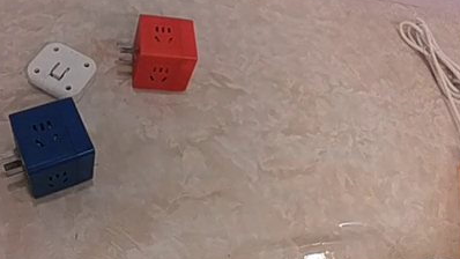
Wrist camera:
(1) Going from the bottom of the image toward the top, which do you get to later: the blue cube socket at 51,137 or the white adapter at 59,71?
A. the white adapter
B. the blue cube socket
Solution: A
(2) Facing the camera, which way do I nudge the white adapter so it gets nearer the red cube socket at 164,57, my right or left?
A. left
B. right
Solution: A
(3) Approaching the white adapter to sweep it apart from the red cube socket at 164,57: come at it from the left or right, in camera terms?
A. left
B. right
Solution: B
